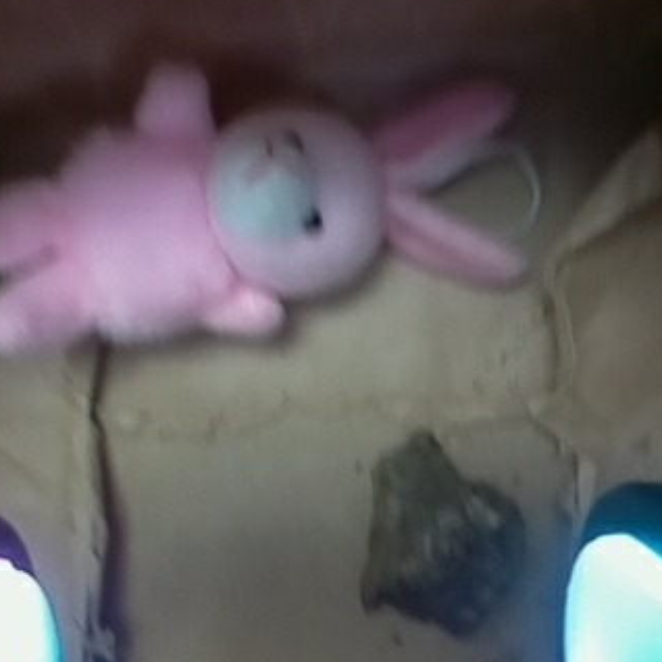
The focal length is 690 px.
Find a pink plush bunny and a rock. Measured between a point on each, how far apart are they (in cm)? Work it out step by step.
Pink plush bunny: pixel (173, 225), depth ≈ 12.9 cm
Rock: pixel (446, 554), depth ≈ 12.7 cm
Offset in the image plane ≈ 8.0 cm
Depth offset = 12.9 − 12.7 = 0.2 cm
Distance = √(offset in the image plane² + depth offset²) = √(8.0² + 0.2²) = 8.0 cm
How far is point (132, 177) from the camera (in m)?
0.130
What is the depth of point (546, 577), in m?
0.152
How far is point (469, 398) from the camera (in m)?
0.155
